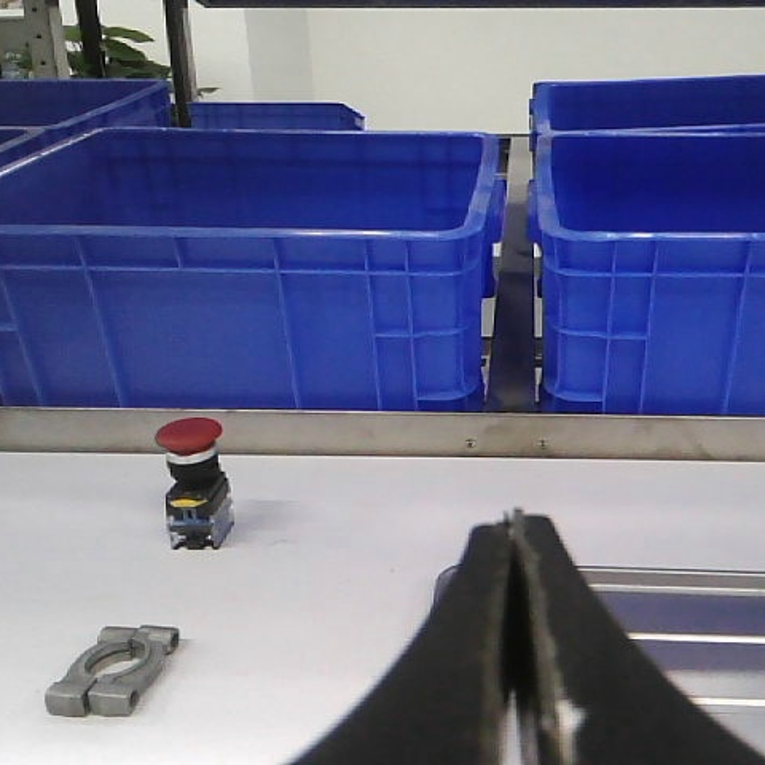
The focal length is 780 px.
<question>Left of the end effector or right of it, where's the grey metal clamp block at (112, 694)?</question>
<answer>Left!</answer>
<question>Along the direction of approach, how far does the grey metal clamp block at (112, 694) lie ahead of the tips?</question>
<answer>Estimated 18.6 centimetres.</answer>
